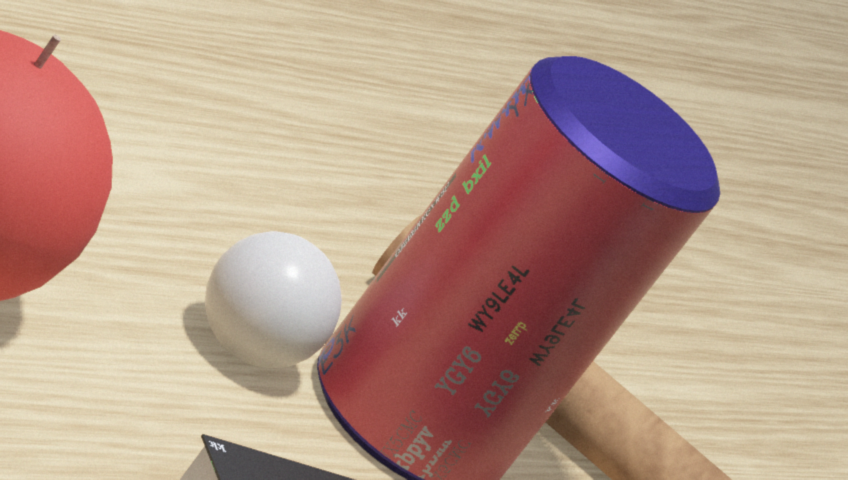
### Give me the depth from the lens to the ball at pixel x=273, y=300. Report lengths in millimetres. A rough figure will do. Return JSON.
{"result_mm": 1116}

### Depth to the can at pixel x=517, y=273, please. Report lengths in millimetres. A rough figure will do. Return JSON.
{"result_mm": 1106}

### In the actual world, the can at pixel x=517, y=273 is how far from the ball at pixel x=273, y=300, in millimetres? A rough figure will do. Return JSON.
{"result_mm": 71}

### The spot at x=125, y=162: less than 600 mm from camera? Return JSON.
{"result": false}

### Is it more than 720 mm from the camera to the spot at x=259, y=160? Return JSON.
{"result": true}

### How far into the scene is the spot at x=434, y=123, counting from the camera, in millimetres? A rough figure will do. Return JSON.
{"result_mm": 1355}

